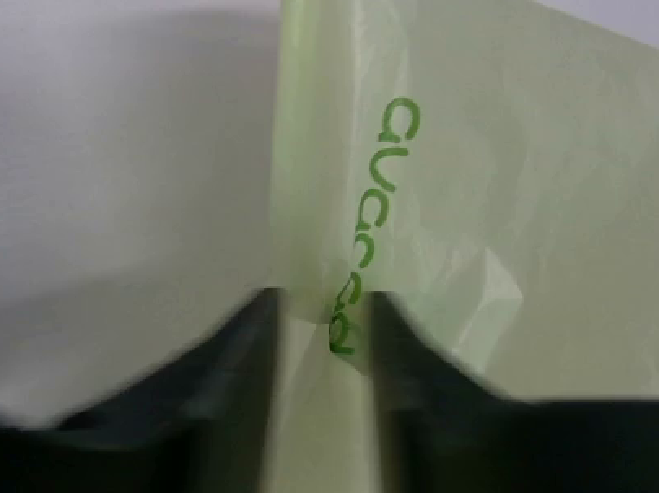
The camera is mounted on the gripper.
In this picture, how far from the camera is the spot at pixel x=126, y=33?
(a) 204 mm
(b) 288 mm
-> a
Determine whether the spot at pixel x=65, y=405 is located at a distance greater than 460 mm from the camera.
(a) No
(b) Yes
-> a
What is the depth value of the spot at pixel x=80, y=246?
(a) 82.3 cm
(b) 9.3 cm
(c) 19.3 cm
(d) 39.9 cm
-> c
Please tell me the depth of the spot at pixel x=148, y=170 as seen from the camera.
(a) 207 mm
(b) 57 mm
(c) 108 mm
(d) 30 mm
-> a
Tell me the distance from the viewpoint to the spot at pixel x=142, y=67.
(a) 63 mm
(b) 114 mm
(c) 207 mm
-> c
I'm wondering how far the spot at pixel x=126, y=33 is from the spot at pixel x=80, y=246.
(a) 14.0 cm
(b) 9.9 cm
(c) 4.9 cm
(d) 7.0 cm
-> d
